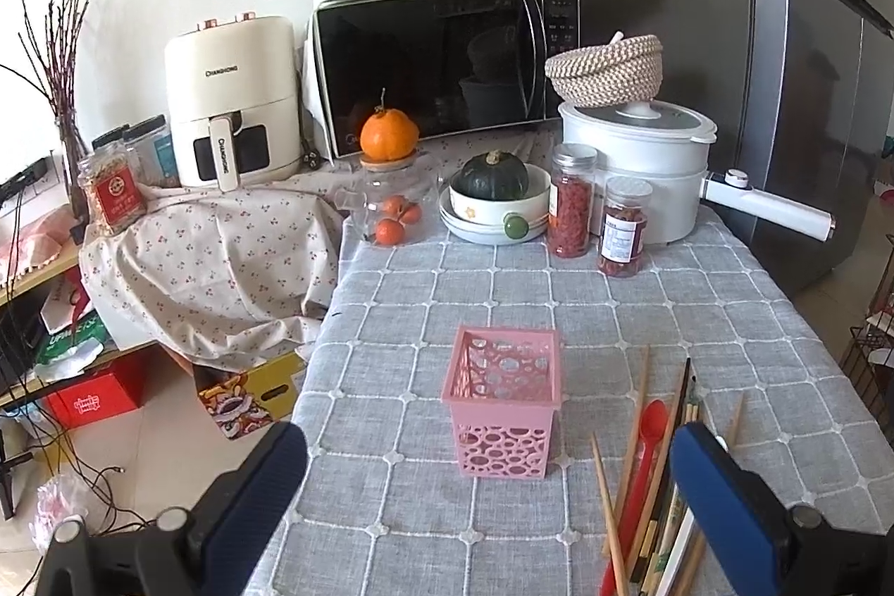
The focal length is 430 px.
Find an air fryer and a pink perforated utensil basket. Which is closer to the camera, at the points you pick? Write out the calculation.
Air fryer: at (230, 105), depth ≈ 53.2 cm
Pink perforated utensil basket: at (504, 402), depth ≈ 26.6 cm
Comparison: 26.6 < 53.2
Closer: pink perforated utensil basket
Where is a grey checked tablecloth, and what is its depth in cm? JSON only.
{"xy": [436, 566], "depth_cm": 26.6}
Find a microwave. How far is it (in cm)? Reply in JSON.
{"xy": [447, 65], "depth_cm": 60.6}
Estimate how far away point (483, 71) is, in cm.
63.8
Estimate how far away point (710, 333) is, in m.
0.447
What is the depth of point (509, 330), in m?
0.322
